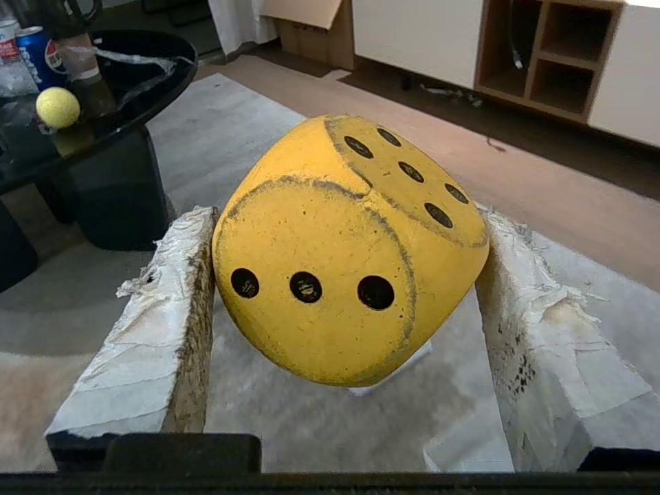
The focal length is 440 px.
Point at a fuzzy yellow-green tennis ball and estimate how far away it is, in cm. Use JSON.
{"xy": [57, 108], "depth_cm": 71.6}
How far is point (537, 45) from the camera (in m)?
1.190
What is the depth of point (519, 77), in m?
1.358
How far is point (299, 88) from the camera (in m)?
1.862
